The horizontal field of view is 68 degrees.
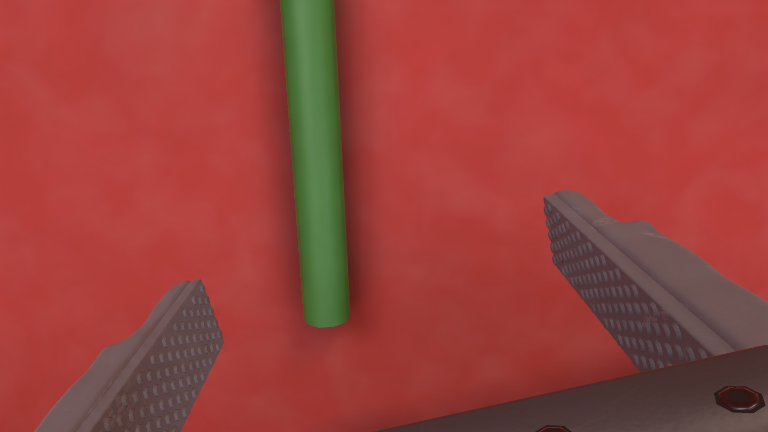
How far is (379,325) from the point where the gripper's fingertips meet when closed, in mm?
291

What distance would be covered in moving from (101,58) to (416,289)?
28.5 cm

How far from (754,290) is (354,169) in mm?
346

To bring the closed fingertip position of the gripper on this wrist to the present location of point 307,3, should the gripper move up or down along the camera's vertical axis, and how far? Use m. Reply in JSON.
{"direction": "up", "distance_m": 0.153}

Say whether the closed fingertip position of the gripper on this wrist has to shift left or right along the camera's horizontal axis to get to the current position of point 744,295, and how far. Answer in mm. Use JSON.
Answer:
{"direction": "right", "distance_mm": 65}

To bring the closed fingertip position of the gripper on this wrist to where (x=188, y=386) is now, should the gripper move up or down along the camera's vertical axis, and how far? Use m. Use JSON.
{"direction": "down", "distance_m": 0.029}

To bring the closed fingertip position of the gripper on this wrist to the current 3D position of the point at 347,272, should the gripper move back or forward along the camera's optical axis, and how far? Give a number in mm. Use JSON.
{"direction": "forward", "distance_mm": 248}

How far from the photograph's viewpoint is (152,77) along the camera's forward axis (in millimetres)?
405

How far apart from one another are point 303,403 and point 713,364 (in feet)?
1.472

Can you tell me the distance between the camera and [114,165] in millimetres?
421

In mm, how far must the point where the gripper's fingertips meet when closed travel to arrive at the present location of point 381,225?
260

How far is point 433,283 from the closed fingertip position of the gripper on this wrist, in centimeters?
28.0

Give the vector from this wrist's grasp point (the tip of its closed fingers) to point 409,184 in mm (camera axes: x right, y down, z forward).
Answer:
(21, -42, 252)

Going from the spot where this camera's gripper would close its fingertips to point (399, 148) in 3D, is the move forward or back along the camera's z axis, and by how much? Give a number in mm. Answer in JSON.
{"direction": "forward", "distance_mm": 244}

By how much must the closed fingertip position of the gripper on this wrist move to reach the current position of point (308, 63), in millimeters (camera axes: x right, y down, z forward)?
(-47, -117, 191)

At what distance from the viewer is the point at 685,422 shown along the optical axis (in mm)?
62

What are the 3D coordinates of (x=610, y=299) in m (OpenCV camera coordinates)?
(0.053, 0.019, 0.134)

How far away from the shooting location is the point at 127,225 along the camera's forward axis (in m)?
0.433

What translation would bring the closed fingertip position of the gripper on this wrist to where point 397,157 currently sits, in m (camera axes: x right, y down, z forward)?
(0.012, -0.062, 0.246)

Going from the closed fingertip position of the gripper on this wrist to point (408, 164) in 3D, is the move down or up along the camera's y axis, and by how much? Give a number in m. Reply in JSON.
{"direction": "up", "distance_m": 0.056}
